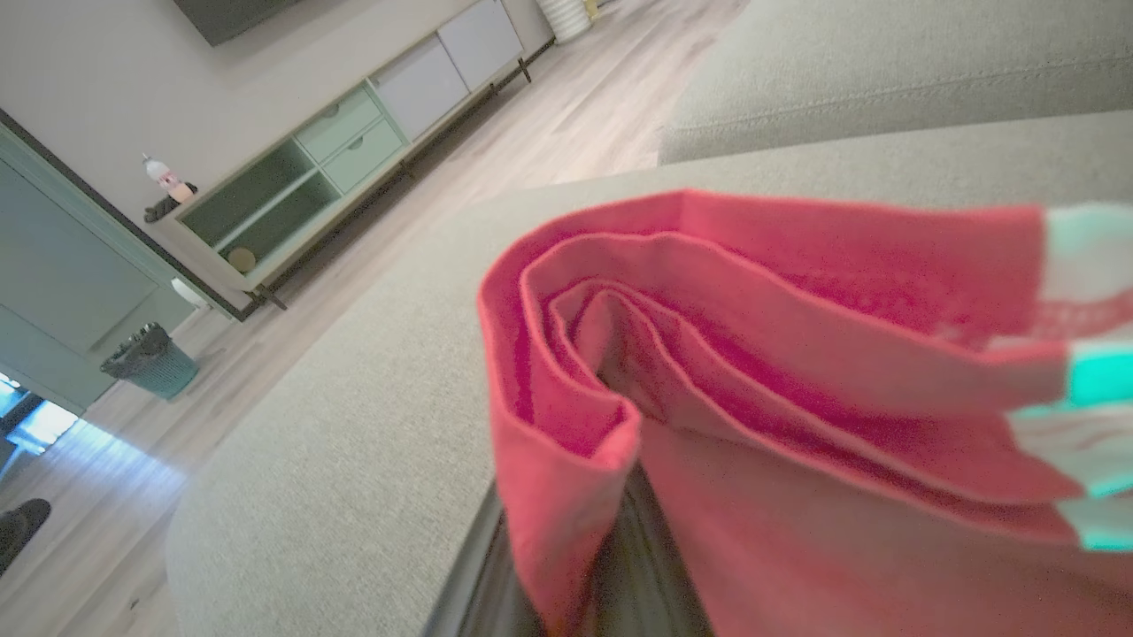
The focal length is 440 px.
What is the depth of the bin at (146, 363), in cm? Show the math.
Real size ≈ 26.7 cm
Opposite edges: (124, 341), (177, 394)
Size in pixels = √((177 − 124)² + (394 − 341)²) = 75 px
Depth = focal length × real size / size in pixels = 440 × 26.7 / 75 = 156.6 cm
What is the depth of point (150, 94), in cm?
154.5
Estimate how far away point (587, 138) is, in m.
1.542
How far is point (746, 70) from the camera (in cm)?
44.5
